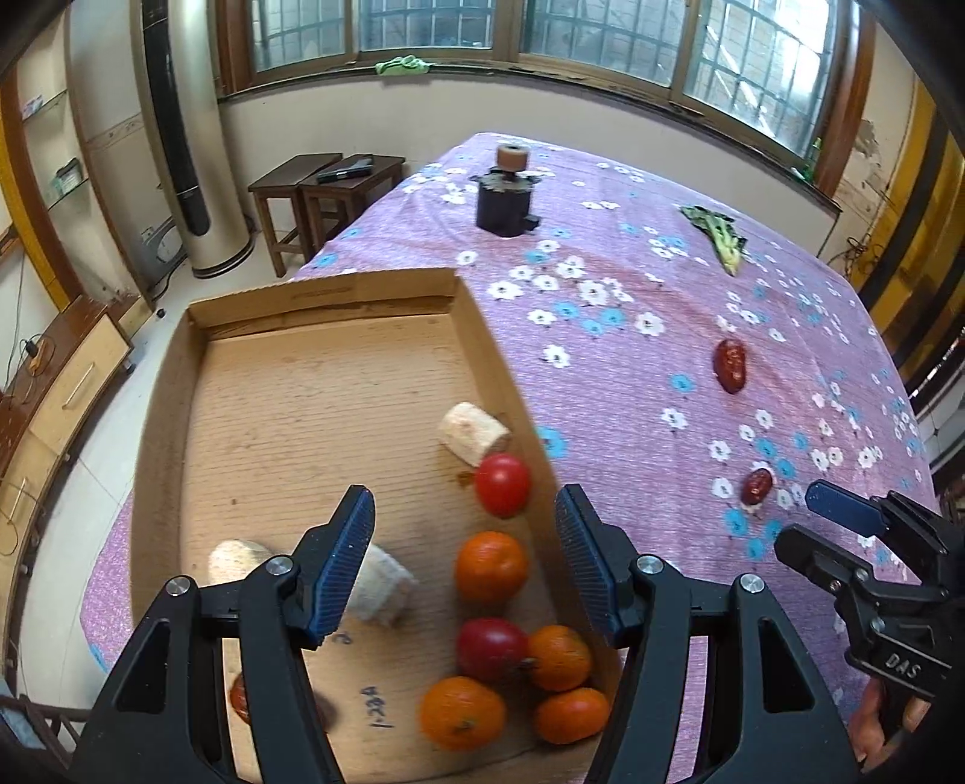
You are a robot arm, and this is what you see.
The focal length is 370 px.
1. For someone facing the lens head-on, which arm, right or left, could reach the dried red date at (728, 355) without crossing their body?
left
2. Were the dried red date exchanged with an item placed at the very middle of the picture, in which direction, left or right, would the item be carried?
right
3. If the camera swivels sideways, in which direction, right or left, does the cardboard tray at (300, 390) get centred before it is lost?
left
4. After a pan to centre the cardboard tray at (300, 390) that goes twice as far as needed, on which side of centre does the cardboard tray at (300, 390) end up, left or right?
right
